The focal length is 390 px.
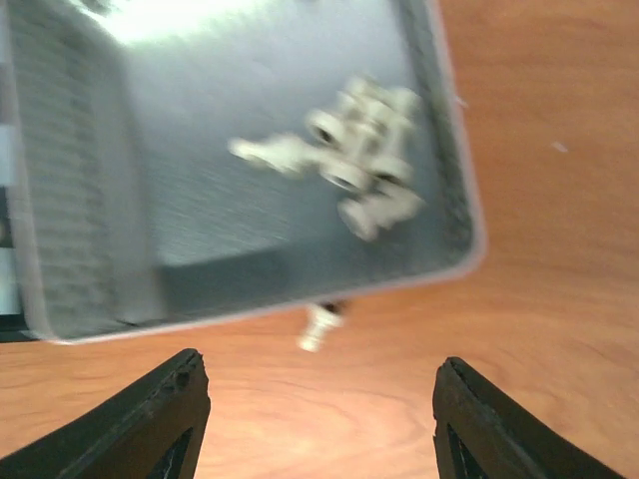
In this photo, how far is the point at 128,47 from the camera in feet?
0.669

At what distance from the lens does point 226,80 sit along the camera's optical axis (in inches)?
7.71

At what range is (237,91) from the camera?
7.67 inches

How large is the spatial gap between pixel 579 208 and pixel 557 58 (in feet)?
0.225

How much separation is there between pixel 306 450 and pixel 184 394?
0.128m

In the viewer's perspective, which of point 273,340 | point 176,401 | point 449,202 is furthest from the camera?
point 273,340

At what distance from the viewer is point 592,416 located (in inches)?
6.48

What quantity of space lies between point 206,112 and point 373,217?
0.102 metres

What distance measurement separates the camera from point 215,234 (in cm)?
19.3

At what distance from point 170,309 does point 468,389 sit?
0.524ft

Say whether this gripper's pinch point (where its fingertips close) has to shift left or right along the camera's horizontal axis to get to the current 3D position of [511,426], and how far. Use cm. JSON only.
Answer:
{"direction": "right", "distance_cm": 2.8}

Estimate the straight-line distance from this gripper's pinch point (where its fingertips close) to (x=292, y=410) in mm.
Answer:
103

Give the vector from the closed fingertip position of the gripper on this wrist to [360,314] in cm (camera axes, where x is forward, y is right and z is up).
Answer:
(8.6, 1.8, -0.3)

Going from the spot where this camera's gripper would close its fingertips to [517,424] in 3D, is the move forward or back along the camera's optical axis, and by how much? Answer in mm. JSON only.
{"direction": "back", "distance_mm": 35}

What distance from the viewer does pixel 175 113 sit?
199mm

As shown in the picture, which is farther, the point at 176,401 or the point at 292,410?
the point at 292,410

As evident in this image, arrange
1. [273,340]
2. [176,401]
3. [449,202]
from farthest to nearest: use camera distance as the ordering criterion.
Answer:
[273,340]
[449,202]
[176,401]

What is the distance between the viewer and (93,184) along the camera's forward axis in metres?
0.191

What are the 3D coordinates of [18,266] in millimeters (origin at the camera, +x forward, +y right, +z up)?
(192, -150, -15)

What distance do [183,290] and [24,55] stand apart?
0.404 ft

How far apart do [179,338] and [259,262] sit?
5.7cm

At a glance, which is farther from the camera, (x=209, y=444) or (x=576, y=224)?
(x=209, y=444)

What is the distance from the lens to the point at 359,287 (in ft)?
0.578

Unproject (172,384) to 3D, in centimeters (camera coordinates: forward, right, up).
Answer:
(7.1, -2.7, -2.7)

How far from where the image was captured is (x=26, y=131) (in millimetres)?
160

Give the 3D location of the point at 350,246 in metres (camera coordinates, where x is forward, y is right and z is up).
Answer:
(0.181, 0.015, -0.004)
